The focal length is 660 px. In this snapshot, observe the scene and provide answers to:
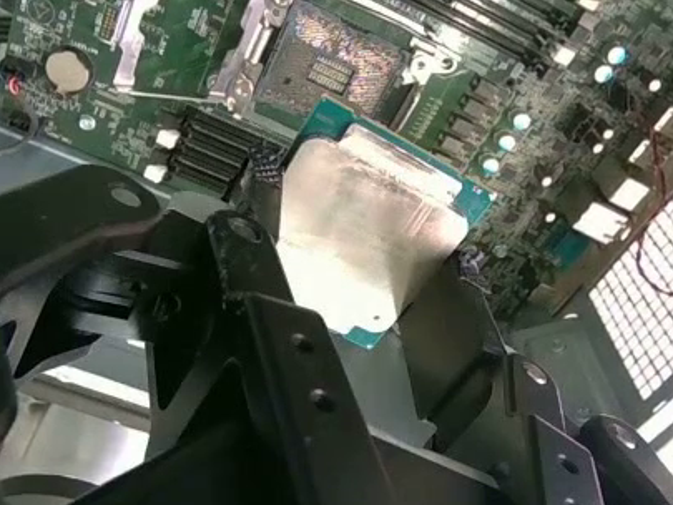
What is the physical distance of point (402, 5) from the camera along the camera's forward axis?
0.969ft

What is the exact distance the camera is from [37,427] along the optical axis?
40.0cm

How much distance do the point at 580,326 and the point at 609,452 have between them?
0.24m

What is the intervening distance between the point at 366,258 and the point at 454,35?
0.619 feet

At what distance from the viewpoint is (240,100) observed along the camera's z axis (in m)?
0.32

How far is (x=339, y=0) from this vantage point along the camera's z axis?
0.29m

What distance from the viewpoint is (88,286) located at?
3.89 inches

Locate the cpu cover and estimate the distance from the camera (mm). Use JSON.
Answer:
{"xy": [190, 29], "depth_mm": 301}

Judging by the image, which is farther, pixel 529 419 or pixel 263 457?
pixel 529 419

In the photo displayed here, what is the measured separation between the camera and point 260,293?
94mm

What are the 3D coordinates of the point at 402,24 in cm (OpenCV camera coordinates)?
(2.9, -10.2, 29.9)

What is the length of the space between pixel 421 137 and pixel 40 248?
268 mm

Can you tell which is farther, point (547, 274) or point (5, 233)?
point (547, 274)

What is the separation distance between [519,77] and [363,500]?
28.3 cm

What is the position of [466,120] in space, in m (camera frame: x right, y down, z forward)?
(0.062, -0.064, 0.323)

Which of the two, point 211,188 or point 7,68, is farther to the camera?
point 211,188

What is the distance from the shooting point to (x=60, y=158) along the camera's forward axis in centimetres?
32.4

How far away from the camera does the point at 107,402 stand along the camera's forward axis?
0.738ft
